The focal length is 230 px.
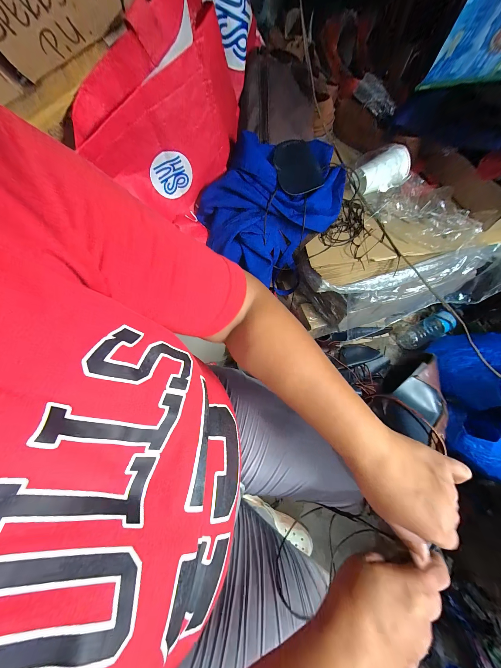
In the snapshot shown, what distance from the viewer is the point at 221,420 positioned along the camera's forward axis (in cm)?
26.6

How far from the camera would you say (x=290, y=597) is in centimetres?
29.3

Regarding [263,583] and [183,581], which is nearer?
[183,581]

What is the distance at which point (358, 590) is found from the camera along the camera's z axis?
0.722 ft

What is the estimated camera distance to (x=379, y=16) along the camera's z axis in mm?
525

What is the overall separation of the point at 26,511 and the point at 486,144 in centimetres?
66.9

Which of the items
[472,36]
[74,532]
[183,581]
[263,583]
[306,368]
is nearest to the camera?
[74,532]

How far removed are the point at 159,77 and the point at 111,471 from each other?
386mm

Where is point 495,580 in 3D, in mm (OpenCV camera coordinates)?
(526, 527, 485)

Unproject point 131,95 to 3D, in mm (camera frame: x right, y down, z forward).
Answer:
(-129, -258, 247)

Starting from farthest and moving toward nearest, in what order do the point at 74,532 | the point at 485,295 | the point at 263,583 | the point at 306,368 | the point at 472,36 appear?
1. the point at 485,295
2. the point at 472,36
3. the point at 263,583
4. the point at 306,368
5. the point at 74,532

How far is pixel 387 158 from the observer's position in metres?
0.439

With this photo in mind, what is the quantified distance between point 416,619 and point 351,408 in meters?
0.196

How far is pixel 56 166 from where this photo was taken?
0.124 m

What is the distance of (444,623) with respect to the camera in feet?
1.529

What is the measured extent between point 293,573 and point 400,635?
154 mm

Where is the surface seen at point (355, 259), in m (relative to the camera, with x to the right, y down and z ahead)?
(0.196, -0.138, 0.423)

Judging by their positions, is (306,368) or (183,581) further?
(306,368)

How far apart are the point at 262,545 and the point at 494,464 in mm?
496

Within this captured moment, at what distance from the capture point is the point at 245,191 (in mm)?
385

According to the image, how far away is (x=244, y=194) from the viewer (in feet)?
1.267

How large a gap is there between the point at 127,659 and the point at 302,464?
0.232m

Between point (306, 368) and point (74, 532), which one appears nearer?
point (74, 532)
